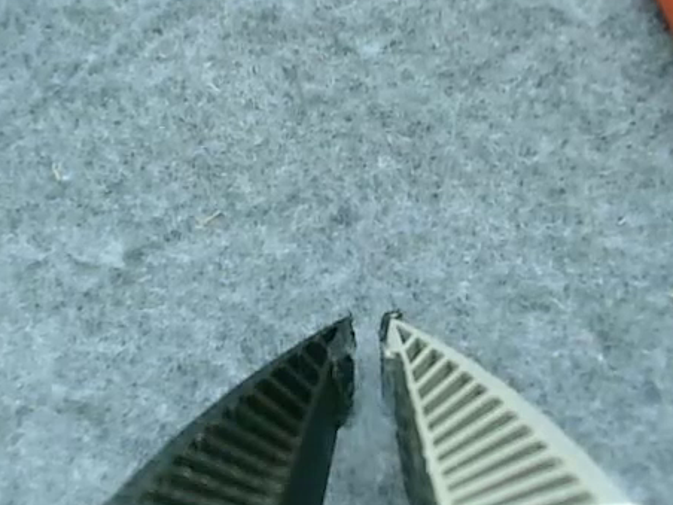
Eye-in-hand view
real distance pixel (x=551, y=66) to pixel (x=462, y=100): 1.8 cm
farthest of pixel (x=91, y=441) and pixel (x=551, y=66): pixel (x=91, y=441)
pixel (x=462, y=100) depth (from camera): 12.9 cm
distance from camera to pixel (x=495, y=228): 12.6 cm
camera range to pixel (x=319, y=157): 13.6 cm
depth reading for pixel (x=423, y=273): 13.0 cm
